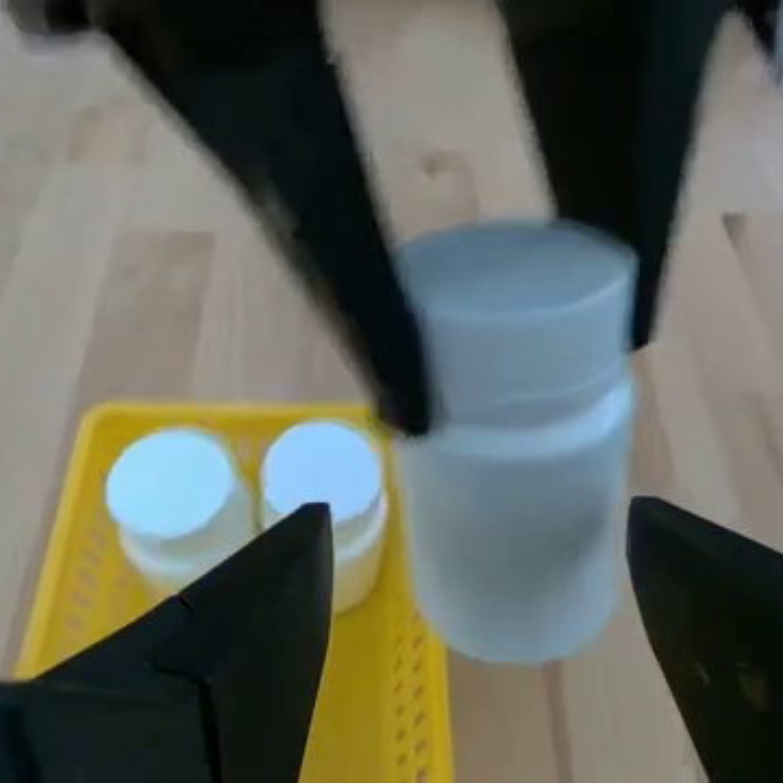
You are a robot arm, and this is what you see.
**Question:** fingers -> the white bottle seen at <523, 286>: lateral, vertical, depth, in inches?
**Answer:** Right: 0.2 in; up: 1.5 in; back: 0.0 in.

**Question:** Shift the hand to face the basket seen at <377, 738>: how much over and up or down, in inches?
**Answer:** Left: 0.8 in; down: 5.1 in.

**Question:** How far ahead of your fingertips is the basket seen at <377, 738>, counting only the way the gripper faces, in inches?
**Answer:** Approximately 3.3 in.

